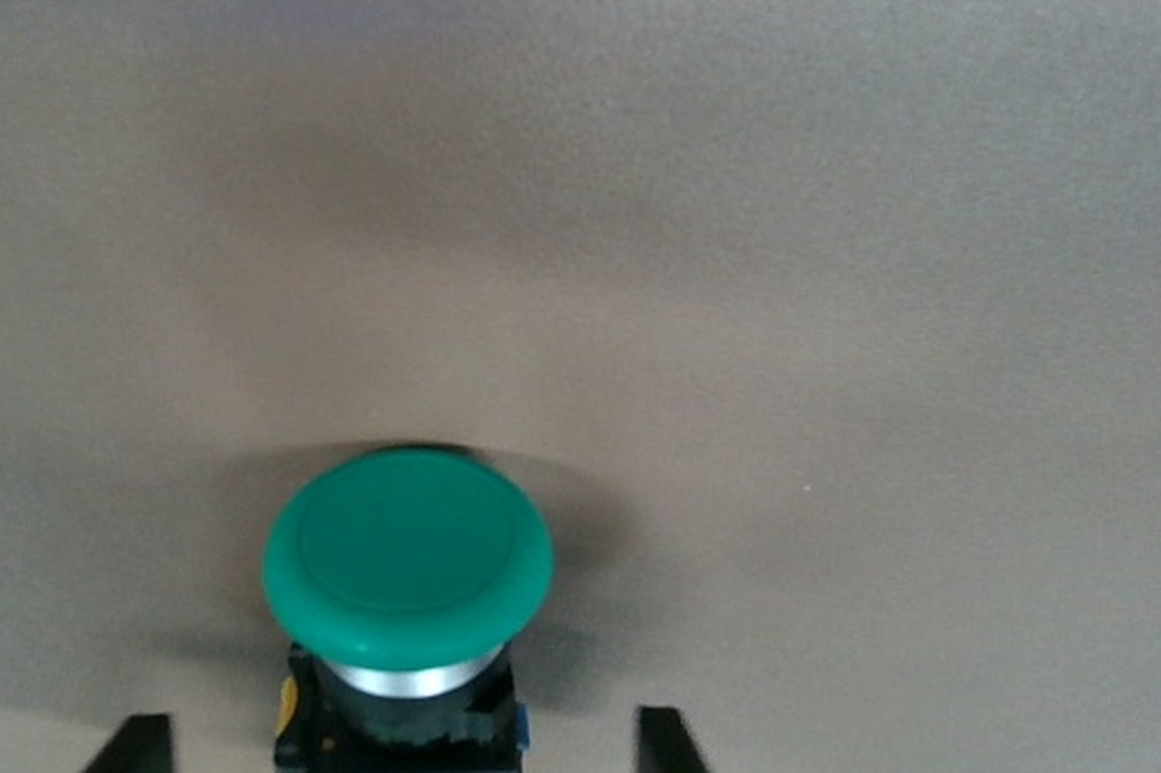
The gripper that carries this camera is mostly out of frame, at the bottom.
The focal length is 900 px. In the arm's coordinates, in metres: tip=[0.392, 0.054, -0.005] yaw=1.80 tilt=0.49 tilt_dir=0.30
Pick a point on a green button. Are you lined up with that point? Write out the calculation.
Green button: pixel (407, 558)
Spot straight below the gripper: (408, 740)
Error right in the picture ≈ 0.003 m
Error up in the picture ≈ 0.059 m
Picture right, in the arm's axes = (cos(yaw), sin(yaw)) = (cos(1.80), sin(1.80)) = (-0.227, 0.974)
Picture up, in the arm's axes = (-sin(yaw), cos(yaw)) = (-0.974, -0.227)
Move = error right × picture right + error up × picture up = 0.003 × (-0.227, 0.974) + 0.059 × (-0.974, -0.227) = (-0.058, -0.010) m
Target = tip + move = (0.392, 0.054) + (-0.058, -0.010) = (0.334, 0.044) m
Distance to move = √((-0.058)² + (-0.010)²) = 0.059 m
Lined up (within 0.02 m)? 0.059 ≥ 0.02, so no
